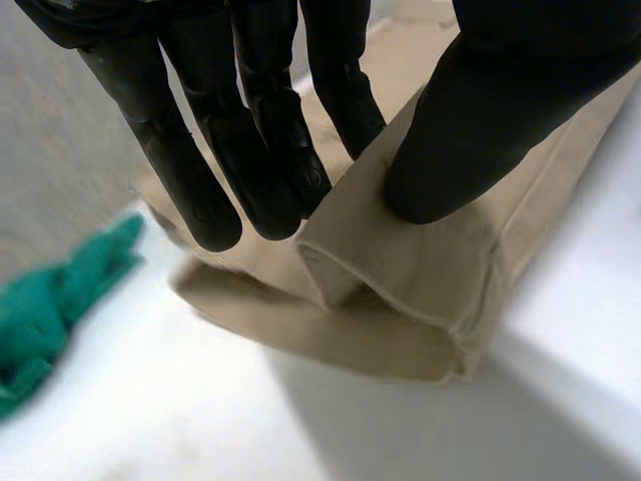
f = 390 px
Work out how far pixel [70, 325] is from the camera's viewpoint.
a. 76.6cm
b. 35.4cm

b.

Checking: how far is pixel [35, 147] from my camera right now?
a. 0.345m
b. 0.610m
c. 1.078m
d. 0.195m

b.

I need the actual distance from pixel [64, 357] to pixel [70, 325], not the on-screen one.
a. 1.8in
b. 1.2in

a.

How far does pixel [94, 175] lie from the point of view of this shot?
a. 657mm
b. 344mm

a.

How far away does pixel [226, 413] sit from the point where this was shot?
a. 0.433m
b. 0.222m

b.

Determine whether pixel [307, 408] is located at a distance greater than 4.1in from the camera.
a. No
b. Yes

b.

